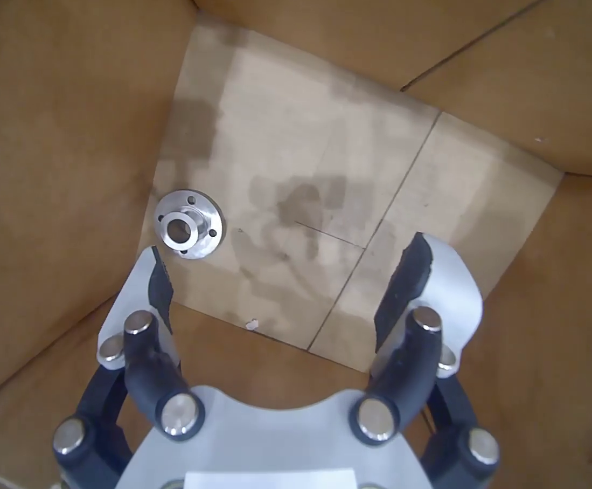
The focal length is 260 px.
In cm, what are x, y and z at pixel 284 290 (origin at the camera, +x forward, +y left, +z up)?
(22.4, 1.1, -4.0)

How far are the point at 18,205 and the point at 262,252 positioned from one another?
0.148 metres

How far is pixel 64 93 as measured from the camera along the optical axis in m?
0.095

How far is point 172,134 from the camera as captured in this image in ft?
0.613

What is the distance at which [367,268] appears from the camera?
214mm

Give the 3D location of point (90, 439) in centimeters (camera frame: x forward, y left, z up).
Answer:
(6.2, 5.4, -5.2)

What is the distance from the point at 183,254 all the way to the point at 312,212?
0.111m

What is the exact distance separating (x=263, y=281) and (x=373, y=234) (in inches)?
3.88

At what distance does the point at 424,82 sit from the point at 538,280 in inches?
6.28

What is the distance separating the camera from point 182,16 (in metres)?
0.149

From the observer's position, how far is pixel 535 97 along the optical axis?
0.112 meters

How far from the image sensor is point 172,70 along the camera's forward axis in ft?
0.537

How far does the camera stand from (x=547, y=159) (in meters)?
0.178

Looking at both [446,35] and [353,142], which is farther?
[353,142]

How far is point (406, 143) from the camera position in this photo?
0.186m

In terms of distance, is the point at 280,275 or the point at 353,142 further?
the point at 280,275

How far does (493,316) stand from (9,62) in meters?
0.309

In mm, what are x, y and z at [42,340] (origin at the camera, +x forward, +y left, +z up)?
(135, 145, -55)

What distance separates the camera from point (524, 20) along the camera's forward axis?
0.242ft

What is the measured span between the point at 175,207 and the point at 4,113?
124 mm

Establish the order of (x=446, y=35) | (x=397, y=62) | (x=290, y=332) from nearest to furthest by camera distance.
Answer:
(x=446, y=35)
(x=397, y=62)
(x=290, y=332)

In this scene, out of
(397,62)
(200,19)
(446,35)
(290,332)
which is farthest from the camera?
(290,332)

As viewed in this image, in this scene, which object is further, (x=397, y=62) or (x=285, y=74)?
(x=285, y=74)
